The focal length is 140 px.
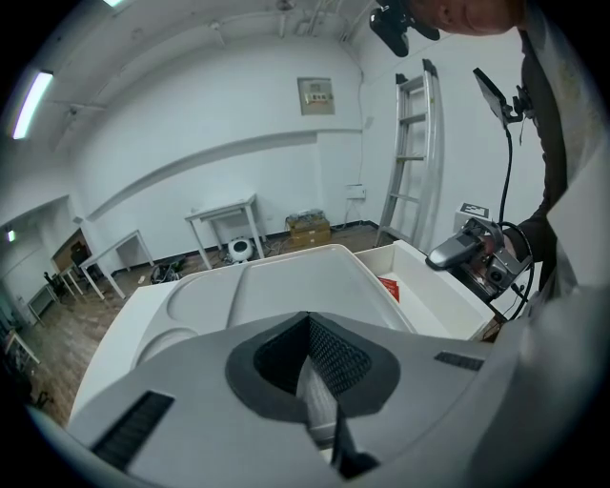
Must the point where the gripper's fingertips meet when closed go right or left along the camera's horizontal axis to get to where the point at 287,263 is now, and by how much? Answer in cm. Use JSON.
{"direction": "left", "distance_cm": 3.5}

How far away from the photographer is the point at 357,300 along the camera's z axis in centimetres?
12.7

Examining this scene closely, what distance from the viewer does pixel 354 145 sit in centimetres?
176.0

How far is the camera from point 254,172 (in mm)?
1770

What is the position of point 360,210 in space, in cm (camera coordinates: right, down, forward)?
(85.8, -50.6, 223.2)

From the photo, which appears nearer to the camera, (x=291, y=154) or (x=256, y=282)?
(x=256, y=282)

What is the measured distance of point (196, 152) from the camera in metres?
1.389

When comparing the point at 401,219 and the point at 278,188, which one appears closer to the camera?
the point at 401,219

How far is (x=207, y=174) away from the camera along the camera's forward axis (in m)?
1.627

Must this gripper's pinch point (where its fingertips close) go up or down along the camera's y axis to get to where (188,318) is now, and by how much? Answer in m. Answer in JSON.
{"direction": "down", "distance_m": 0.029}

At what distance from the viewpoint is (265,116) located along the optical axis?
1.401 meters

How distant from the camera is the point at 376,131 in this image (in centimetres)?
145.6

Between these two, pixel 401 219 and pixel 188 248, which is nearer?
pixel 401 219

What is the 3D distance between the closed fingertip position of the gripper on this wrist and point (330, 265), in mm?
72

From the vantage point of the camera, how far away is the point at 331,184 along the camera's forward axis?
6.504 ft

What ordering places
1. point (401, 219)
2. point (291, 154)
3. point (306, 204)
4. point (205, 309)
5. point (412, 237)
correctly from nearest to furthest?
point (205, 309) → point (412, 237) → point (401, 219) → point (291, 154) → point (306, 204)

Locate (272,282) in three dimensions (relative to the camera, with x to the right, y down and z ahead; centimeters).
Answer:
(-4.1, 4.8, 16.1)

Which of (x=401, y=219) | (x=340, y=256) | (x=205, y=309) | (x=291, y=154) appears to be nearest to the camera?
(x=205, y=309)

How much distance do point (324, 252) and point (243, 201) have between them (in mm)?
1451

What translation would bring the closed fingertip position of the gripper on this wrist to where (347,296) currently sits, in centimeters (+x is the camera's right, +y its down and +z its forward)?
(3.1, 0.1, 2.2)

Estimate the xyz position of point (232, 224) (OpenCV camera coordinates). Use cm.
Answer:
(-113.0, -25.3, 200.6)

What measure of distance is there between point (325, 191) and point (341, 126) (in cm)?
93.6

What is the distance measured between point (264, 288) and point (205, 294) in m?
0.078

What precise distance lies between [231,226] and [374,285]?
2253 mm

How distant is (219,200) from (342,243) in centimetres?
182.2

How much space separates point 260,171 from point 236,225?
0.865 meters

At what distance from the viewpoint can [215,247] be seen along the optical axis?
206.4 centimetres
